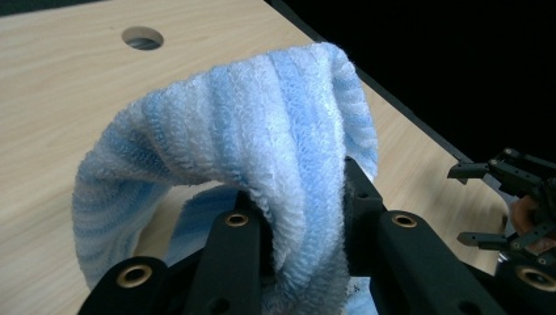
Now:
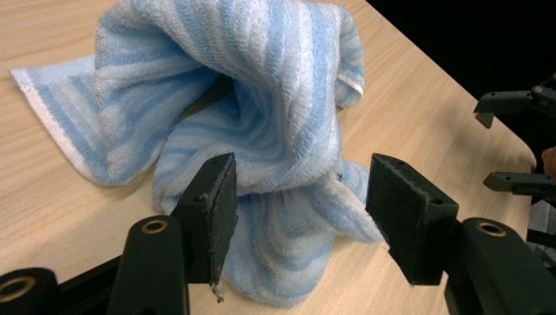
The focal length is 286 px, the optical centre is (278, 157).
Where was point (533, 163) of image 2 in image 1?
[504, 211]
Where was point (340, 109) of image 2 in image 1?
hidden
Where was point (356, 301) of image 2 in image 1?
out of view
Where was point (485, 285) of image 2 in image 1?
on the gripper
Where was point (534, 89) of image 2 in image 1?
[490, 162]
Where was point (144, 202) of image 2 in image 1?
hidden
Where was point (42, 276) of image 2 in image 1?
on the gripper
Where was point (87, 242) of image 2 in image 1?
hidden
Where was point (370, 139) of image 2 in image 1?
hidden
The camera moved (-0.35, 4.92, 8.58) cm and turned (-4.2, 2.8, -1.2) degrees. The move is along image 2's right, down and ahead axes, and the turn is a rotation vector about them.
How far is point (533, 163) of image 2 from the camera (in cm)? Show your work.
In image 1: (504, 211)
Lens distortion: small
With the camera's turn undone = (504, 211) rotated by (4.2, -2.8, 1.2) degrees = (479, 192)
Parallax in x = 479 − 533 = -54 px
Pixels from centre = 479 − 278 = 201 px
Depth = (focal length × move right − pixels from centre × move ahead) / parallax = (286 × (-0.35) − 201 × 8.58) / (-54) = (-100.1 − 1724.58) / (-54) = -1824.68 / (-54) = 33.8 cm
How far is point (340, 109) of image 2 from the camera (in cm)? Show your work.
In image 1: hidden, so can't triangulate
Depth by eye ≈ 26.3 cm
